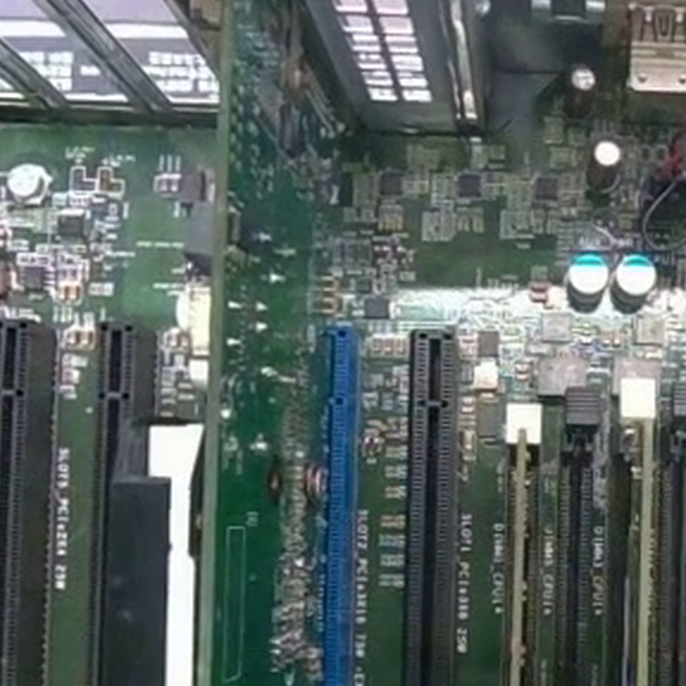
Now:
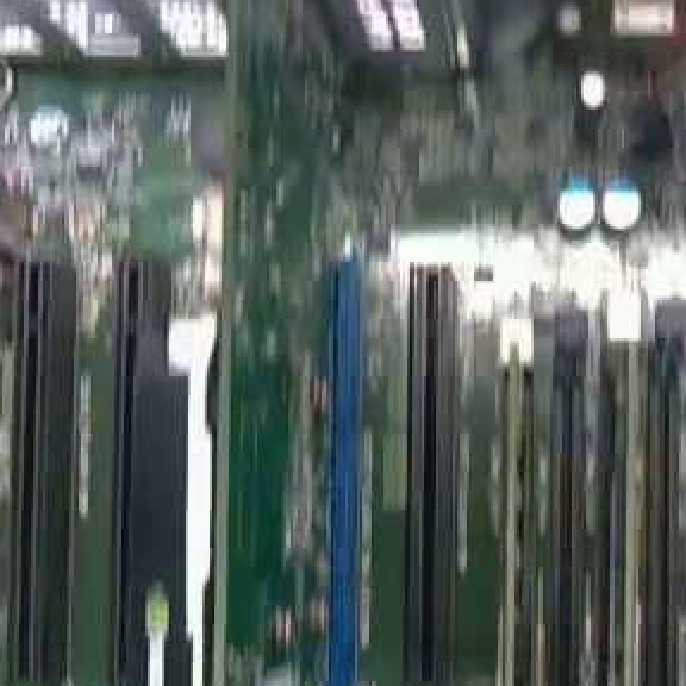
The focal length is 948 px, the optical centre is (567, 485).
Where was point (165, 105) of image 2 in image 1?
[153, 156]
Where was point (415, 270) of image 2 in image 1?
[417, 337]
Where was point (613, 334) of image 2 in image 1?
[626, 412]
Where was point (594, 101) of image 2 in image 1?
[607, 161]
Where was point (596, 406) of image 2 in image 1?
[606, 485]
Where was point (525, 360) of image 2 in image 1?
[532, 437]
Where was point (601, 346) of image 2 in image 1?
[612, 423]
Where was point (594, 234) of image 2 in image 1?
[605, 302]
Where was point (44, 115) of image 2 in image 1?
[23, 166]
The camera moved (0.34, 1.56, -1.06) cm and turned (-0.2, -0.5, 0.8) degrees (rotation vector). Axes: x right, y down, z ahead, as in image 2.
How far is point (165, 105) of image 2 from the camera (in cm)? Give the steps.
In image 1: (153, 156)
Lens distortion: small
Corrected for the turn = (153, 156) rotated by (0.2, 0.5, -0.8) degrees = (158, 159)
Disparity in y = 159 - 105 = 54 px
Pixels from centre = 159 - 485 = -326 px
Depth = (focal length × move down - pixels from centre × move ahead) / disparity = (948 × 1.56 - (-326) × (-1.06)) / 54 = (1478.88 - 345.56) / 54 = 1133.32 / 54 = 21.0 cm
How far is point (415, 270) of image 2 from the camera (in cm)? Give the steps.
In image 1: (417, 337)
Lens distortion: small
Corrected for the turn = (417, 337) rotated by (0.2, 0.5, -0.8) degrees = (423, 336)
Disparity in y = 336 - 270 = 66 px
Pixels from centre = 336 - 485 = -149 px
Depth = (focal length × move down - pixels from centre × move ahead) / disparity = (948 × 1.56 - (-149) × (-1.06)) / 66 = (1478.88 - 157.94) / 66 = 1320.94 / 66 = 20.0 cm
